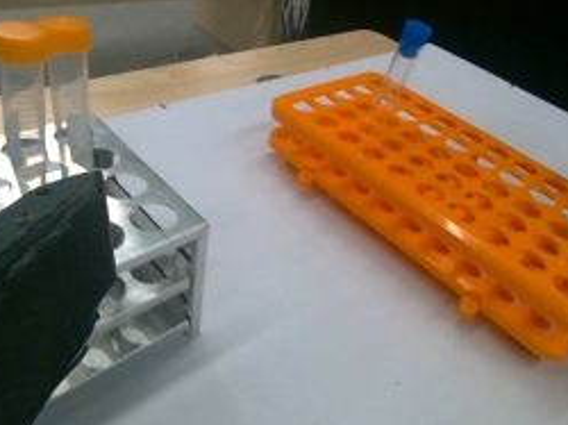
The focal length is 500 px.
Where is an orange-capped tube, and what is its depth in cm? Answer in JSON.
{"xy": [67, 26], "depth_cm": 20.6}
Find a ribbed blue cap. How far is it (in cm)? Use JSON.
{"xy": [416, 30], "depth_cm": 29.8}
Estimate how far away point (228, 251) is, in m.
0.297
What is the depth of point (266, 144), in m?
0.397
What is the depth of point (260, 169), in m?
0.370
